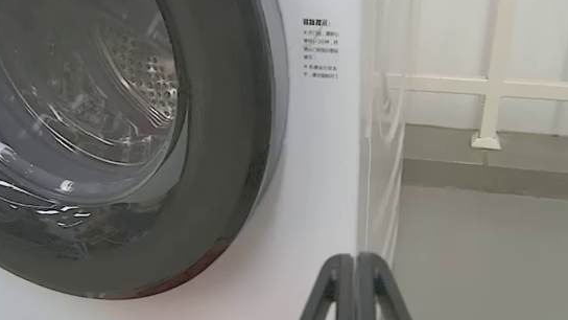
1. checking depth order, the spot at column 334, row 158 or the spot at column 539, row 191 nearer the camera?
the spot at column 334, row 158
2. Length of the straight line joining the spot at column 514, row 36 and the spot at column 539, row 191 (cm)?
approx. 38.9 centimetres
3. I'm wondering how far the spot at column 516, row 68 is from the spot at column 334, row 158. Report lengths in cm.
approx. 100.1 centimetres
4. hey which is further back, the spot at column 453, row 203 or the spot at column 339, row 183
the spot at column 453, row 203
5. Find the depth of the spot at column 447, row 39. Report lengths in cm.
approx. 128.6 centimetres
6. Could you estimate how far the spot at column 516, row 68 is from the camera (cm)?
approx. 125.7 centimetres
